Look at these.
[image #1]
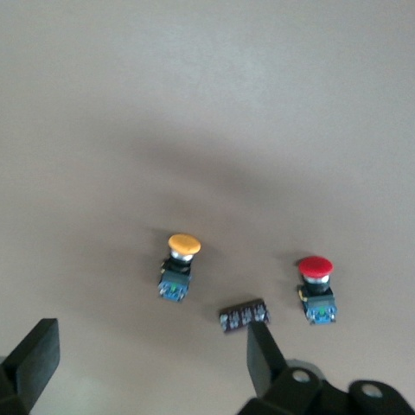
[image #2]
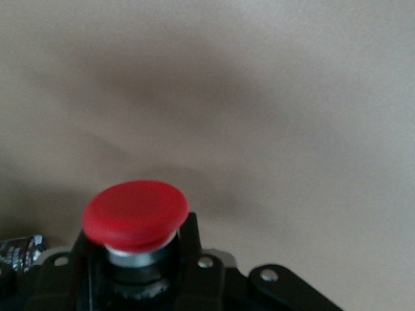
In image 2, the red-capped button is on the left.
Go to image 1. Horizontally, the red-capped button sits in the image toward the right.
